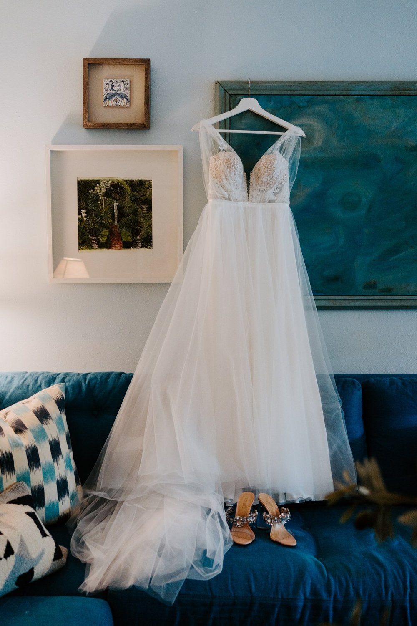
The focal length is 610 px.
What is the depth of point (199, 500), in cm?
210.9
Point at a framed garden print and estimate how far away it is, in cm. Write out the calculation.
Location: (116, 211)
Endpoints: (69, 145), (164, 281)
Apparent size = √((164 - 69)² + (281 - 145)²) = 166 px
Physical size ≈ 73.2 cm
Depth = focal length · physical size / apparent size = 610 · 73.2 / 166 = 269.0 cm
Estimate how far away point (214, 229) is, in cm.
239.7
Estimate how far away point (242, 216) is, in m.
2.428
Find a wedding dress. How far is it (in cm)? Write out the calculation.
Location: (217, 391)
Endpoints: (154, 594), (296, 128)
Apparent size = √((296 - 154)² + (594 - 128)²) = 487 px
Physical size ≈ 183.4 cm
Depth = focal length · physical size / apparent size = 610 · 183.4 / 487 = 229.7 cm
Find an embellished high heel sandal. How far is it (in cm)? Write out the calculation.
Location: (276, 520)
Endpoints: (263, 493), (289, 546)
Apparent size = √((289 - 263)² + (546 - 493)²) = 59 px
Physical size ≈ 21.0 cm
Depth = focal length · physical size / apparent size = 610 · 21.0 / 59 = 217.1 cm
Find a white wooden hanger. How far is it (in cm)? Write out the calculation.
Location: (249, 107)
Endpoints: (195, 124), (300, 128)
Apparent size = √((300 - 195)² + (128 - 124)²) = 105 px
Physical size ≈ 43.9 cm
Depth = focal length · physical size / apparent size = 610 · 43.9 / 105 = 255.0 cm
